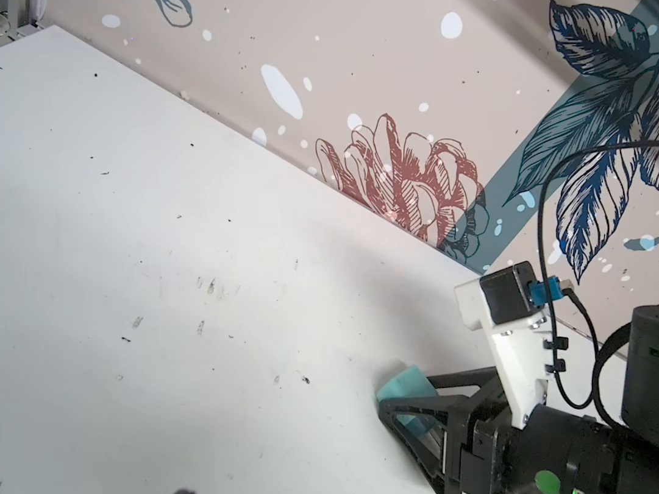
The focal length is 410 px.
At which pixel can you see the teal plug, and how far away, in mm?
(403, 385), 315 mm

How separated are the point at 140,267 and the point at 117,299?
0.102 feet

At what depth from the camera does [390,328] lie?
0.393 m

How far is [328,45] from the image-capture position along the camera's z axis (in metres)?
0.466

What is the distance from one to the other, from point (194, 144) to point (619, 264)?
600 millimetres

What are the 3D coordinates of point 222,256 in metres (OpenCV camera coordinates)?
(-0.088, 0.008, 0.346)

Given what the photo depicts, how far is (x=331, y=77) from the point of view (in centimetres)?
48.4

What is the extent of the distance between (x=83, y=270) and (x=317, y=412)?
0.180 meters

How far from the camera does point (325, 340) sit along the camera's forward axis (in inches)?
13.40

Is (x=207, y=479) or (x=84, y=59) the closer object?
(x=207, y=479)

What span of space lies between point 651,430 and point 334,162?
0.423m

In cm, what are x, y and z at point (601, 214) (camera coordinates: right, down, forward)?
(37.5, -4.2, 54.7)

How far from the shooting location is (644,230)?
0.554m

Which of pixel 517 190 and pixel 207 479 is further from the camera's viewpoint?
pixel 517 190

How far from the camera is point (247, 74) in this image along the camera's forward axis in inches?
19.26

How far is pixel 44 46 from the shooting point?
1.336ft

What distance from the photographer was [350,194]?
0.560 metres

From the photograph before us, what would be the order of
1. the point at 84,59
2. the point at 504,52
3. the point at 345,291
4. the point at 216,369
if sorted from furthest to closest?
1. the point at 504,52
2. the point at 84,59
3. the point at 345,291
4. the point at 216,369
